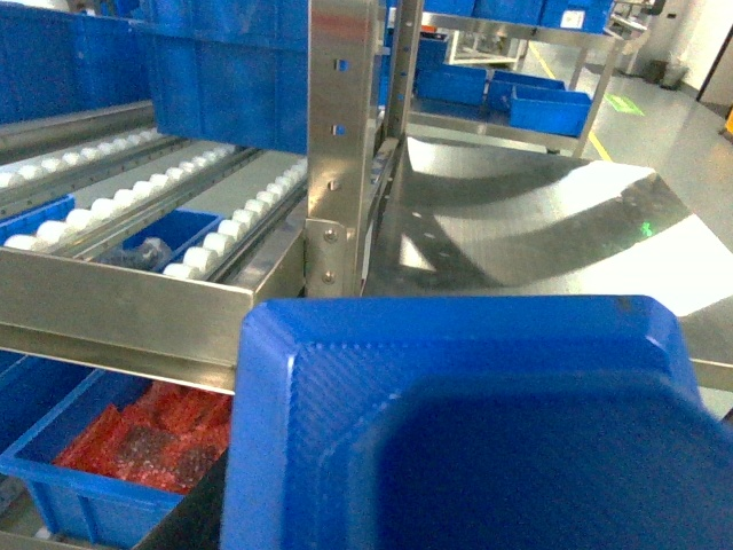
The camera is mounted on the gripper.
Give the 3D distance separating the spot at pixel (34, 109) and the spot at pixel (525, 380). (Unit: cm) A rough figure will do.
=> Just about 90 cm.
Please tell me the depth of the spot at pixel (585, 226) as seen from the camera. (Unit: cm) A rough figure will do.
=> About 76 cm.
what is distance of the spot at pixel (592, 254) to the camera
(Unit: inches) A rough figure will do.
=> Somewhere near 27 in.
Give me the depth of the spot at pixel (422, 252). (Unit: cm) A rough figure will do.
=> About 64 cm.
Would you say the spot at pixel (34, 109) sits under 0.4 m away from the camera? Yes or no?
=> No
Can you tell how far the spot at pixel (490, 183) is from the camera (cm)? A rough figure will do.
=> Depth: 86 cm.
